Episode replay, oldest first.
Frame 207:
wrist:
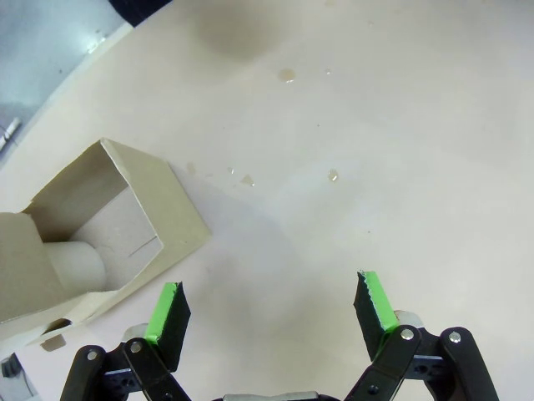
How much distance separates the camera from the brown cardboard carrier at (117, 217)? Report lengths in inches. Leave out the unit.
10.4
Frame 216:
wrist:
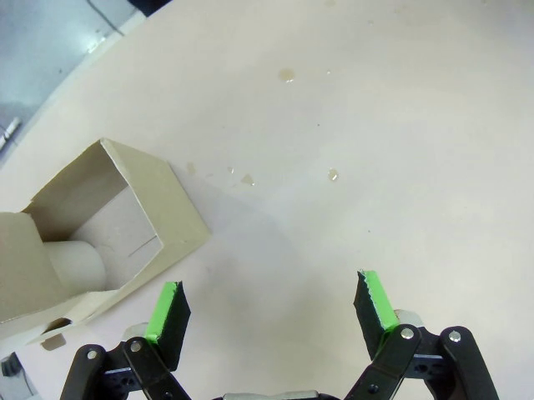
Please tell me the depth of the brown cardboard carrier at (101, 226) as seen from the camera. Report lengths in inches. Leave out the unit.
10.4
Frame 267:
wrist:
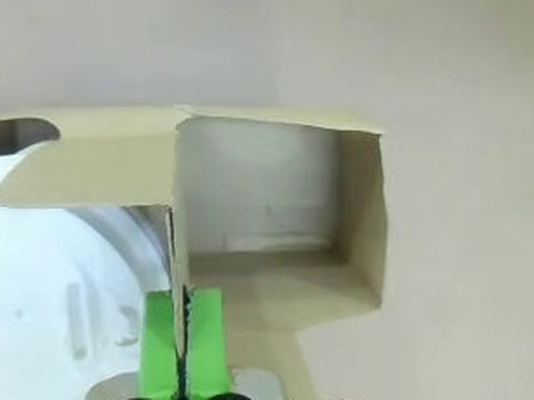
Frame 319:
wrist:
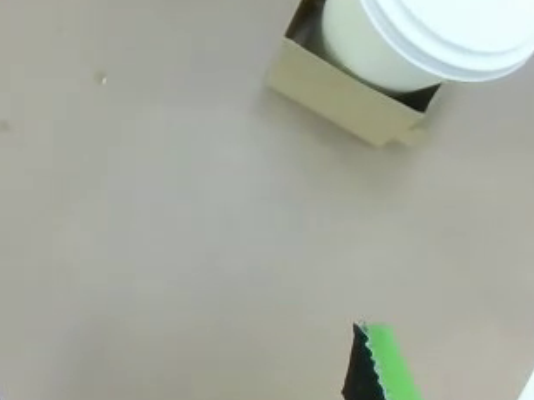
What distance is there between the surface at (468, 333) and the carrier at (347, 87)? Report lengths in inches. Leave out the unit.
7.4
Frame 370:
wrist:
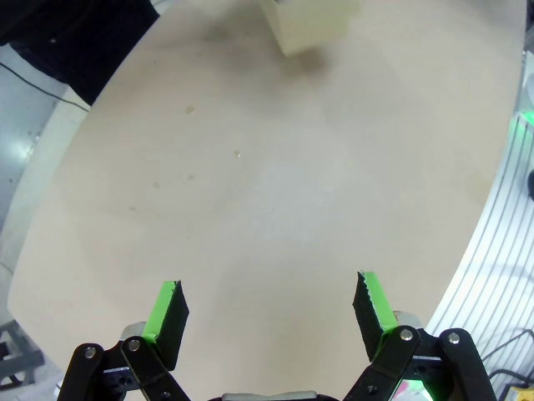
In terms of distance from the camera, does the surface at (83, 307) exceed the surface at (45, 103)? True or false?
false
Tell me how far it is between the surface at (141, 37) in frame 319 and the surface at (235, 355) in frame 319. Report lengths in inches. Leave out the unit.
8.3
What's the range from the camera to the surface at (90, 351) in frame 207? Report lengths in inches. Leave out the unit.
3.4
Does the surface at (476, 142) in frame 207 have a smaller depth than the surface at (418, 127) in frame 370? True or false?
true
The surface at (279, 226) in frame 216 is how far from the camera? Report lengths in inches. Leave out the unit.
9.6
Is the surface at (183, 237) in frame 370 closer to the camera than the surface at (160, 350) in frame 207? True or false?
false
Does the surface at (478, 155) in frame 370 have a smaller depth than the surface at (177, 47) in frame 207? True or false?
false
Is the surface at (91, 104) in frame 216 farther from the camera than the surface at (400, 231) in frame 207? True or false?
true
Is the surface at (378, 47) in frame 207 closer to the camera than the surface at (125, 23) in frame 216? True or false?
true
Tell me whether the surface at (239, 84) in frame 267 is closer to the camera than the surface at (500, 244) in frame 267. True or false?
true
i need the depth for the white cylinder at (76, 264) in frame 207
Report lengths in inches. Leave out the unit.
8.8
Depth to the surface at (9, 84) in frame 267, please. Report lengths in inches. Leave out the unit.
15.3
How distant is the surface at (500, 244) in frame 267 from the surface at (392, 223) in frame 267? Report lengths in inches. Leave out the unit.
4.0
